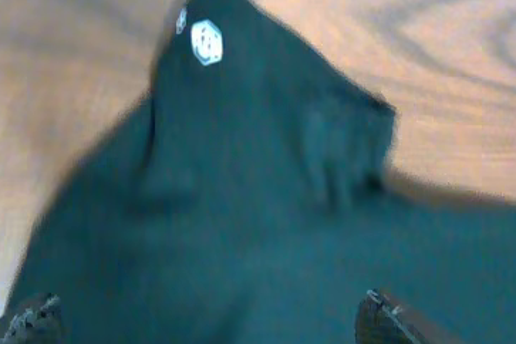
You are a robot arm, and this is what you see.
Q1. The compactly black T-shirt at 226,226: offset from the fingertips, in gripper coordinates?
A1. 0.3 in to the right, 3.0 in down and 5.4 in forward.

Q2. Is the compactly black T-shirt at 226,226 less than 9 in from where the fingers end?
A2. Yes.

